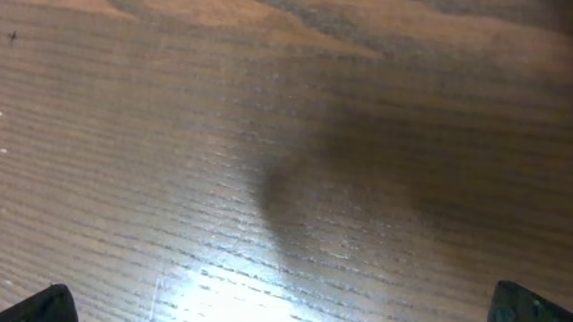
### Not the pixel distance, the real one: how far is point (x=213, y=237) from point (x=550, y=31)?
Looks like 13.9 cm.

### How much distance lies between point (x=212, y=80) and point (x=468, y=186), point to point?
About 10.2 cm apart.

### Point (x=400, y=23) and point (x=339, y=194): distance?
Somewhere around 6.5 cm.

